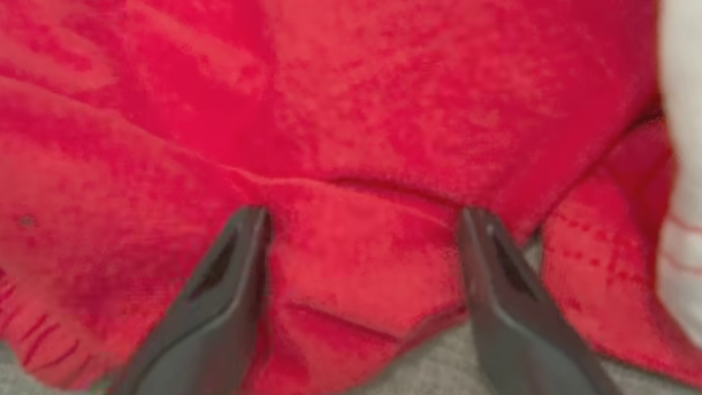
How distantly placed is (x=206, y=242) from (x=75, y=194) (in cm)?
2.5

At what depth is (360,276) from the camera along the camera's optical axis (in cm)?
9.5

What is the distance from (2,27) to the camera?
0.376ft

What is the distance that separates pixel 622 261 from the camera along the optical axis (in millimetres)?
85

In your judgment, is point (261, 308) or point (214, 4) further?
point (214, 4)

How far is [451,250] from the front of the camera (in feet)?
0.326

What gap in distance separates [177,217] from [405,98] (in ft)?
0.152

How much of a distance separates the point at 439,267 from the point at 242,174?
1.61 inches

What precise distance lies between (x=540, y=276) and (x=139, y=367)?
61 mm

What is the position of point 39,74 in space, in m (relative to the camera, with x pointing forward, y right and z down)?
(0.110, -0.061, -0.025)

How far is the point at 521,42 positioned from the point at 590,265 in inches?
1.50

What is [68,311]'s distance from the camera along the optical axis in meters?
0.101

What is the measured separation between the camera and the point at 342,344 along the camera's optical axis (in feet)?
0.306

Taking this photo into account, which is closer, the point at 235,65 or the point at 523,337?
the point at 523,337

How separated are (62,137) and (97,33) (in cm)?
2.7

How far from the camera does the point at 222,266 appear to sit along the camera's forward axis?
8.9cm

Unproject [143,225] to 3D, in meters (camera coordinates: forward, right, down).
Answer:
(0.101, -0.037, 0.005)

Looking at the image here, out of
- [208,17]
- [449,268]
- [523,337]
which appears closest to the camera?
[523,337]

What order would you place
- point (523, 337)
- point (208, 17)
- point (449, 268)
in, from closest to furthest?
point (523, 337), point (449, 268), point (208, 17)

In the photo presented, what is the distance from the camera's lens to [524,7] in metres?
0.093

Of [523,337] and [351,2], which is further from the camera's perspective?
[351,2]

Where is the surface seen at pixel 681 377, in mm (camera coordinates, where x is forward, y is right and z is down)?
(80, 47, 26)

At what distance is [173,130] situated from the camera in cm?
11.3
